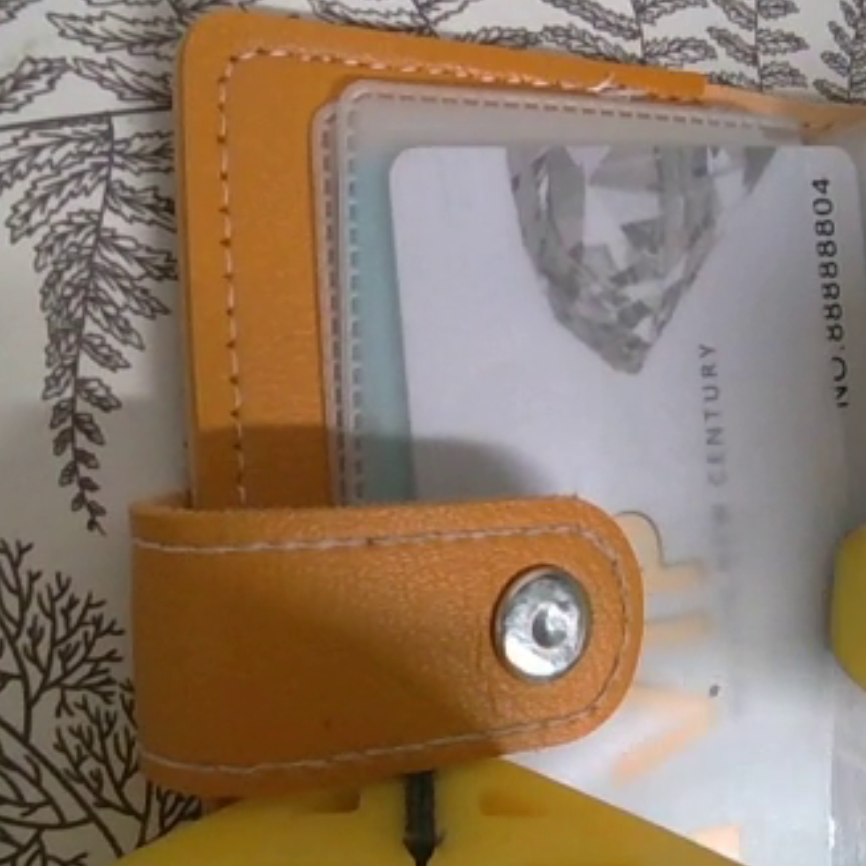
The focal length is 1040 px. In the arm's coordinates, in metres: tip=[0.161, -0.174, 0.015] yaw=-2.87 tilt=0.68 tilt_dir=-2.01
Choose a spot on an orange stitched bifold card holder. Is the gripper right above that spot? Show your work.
Orange stitched bifold card holder: pixel (316, 650)
Spot straight below the gripper: (382, 782)
Error right in the picture: about -0.014 m
Error up in the picture: about 0.016 m
Picture right, in the arm's axes = (cos(yaw), sin(yaw)) = (cos(-2.87), sin(-2.87)) = (-0.963, -0.268)
Picture up, in the arm's axes = (-sin(yaw), cos(yaw)) = (0.268, -0.963)
Move = error right * picture right + error up * picture up = -0.014 * (-0.963, -0.268) + 0.016 * (0.268, -0.963) = (0.018, -0.012) m
Target = tip + move = (0.161, -0.174) + (0.018, -0.012) = (0.179, -0.186) m
Distance to move = sqrt(0.018^2 + (-0.012)^2) = 0.022 m
Lined up (within 0.02 m)? 0.022 >= 0.02, so no
